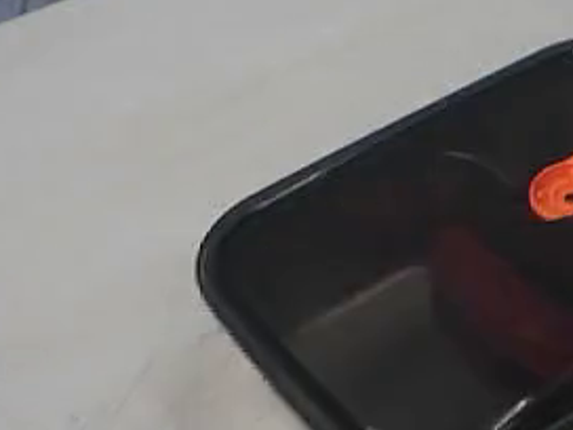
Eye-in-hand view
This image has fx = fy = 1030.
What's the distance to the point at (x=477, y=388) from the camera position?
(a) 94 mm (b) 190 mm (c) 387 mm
c
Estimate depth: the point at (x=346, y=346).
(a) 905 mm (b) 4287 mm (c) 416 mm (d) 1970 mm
c
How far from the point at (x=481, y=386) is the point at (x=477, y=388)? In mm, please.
2 mm
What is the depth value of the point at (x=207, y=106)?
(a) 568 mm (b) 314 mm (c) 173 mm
a
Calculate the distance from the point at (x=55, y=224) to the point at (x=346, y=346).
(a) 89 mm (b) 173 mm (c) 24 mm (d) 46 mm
b
